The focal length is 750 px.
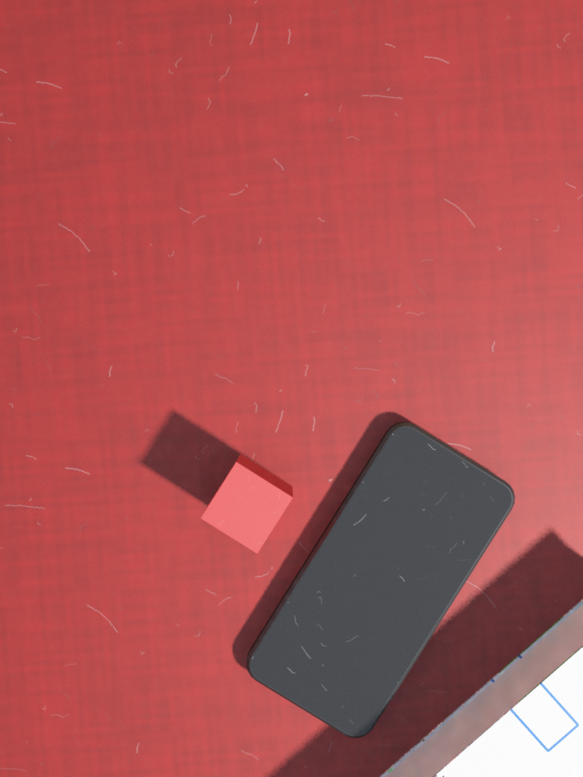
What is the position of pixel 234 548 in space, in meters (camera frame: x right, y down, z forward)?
(-0.027, 0.077, 0.358)

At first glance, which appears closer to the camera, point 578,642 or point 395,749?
point 578,642

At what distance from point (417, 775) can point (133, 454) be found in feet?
0.649

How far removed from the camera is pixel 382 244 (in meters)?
0.354

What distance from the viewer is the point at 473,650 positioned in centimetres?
36.0

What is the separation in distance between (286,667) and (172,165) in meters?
0.242

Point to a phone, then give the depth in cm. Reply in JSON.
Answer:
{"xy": [379, 580], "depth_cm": 35.1}

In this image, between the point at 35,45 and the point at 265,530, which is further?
the point at 35,45

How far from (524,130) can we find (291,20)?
0.121 m

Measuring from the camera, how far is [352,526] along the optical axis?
1.147 ft

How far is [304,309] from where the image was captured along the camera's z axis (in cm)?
35.4

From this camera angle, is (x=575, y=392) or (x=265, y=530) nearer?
(x=265, y=530)

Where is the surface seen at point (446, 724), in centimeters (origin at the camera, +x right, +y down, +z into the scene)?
(7.5, 16.1, 35.9)

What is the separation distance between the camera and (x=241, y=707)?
36.1 centimetres

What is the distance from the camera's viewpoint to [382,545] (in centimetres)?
35.0

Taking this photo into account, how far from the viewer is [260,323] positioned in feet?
1.164

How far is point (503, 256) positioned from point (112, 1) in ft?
0.717

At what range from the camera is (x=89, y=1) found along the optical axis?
35.0cm
